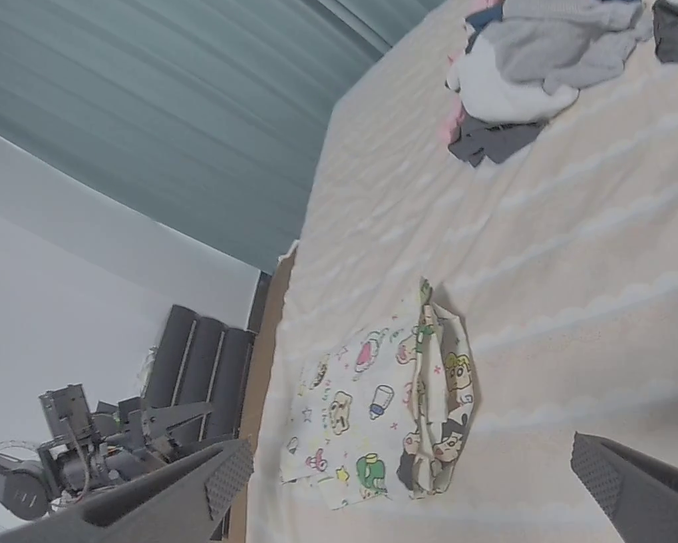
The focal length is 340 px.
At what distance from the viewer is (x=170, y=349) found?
1.863 m

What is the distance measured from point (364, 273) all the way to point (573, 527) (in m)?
0.445

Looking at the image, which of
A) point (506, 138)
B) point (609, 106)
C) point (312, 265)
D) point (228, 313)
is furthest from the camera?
point (228, 313)

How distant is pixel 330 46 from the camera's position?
1286 millimetres

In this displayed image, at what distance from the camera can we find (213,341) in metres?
2.033

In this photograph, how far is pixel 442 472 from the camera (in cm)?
27.9

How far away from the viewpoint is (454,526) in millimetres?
245

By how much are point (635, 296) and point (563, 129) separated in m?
0.226

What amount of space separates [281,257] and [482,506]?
7.318 ft

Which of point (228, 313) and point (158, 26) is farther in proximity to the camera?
point (228, 313)

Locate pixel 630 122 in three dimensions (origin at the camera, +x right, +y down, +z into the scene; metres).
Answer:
(0.289, -0.154, 0.254)

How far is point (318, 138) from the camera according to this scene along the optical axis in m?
1.677

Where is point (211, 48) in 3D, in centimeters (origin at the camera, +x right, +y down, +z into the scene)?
(-58.2, -94.1, 131.6)

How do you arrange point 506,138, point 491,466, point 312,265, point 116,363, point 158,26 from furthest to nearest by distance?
point 116,363, point 158,26, point 312,265, point 506,138, point 491,466

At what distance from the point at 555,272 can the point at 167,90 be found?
1784 millimetres

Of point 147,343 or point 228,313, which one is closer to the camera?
point 147,343

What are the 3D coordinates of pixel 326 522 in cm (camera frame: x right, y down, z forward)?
(-2.7, 31.3, 37.8)

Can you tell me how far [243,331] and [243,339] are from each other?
0.054 metres

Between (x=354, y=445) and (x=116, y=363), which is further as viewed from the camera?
(x=116, y=363)

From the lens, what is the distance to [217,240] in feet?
7.350

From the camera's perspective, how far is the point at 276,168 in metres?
1.831

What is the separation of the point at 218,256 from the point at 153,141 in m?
0.852

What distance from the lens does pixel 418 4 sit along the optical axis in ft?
3.626
